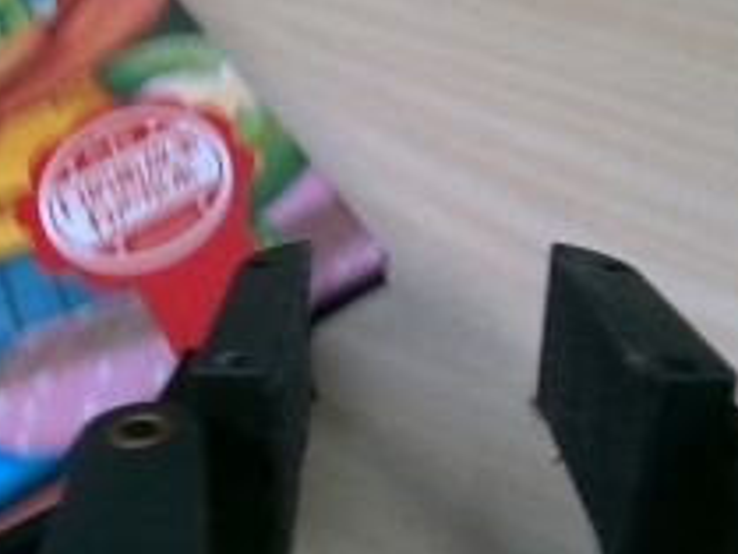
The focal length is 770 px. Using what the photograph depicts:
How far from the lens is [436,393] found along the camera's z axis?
0.142 metres

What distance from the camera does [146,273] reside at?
0.128m

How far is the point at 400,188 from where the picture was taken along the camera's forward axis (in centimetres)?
16.5

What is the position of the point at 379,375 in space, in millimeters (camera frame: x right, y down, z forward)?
(2, 18, 144)

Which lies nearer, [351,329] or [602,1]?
[351,329]

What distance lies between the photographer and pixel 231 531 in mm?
75

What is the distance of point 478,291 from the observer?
0.499ft

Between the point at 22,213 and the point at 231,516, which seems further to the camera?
the point at 22,213

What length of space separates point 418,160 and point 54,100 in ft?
0.253

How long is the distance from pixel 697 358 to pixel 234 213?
0.304 ft

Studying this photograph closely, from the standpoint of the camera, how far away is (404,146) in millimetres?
171

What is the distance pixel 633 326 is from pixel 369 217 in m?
0.089

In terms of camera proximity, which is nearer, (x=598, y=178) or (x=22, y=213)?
(x=22, y=213)

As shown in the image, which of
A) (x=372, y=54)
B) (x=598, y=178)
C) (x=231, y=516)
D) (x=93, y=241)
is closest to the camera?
(x=231, y=516)

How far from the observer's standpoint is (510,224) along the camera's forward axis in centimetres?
15.9

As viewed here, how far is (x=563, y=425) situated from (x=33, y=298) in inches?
3.68

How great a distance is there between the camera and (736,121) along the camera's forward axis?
168mm

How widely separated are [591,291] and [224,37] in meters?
0.135

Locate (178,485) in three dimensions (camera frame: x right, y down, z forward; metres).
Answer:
(-0.015, 0.017, 0.062)

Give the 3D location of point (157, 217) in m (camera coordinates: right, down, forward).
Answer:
(-0.040, -0.011, 0.143)

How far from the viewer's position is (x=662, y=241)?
0.155 metres

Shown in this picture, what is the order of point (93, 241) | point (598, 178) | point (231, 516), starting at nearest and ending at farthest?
point (231, 516), point (93, 241), point (598, 178)

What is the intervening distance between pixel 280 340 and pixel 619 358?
34 mm
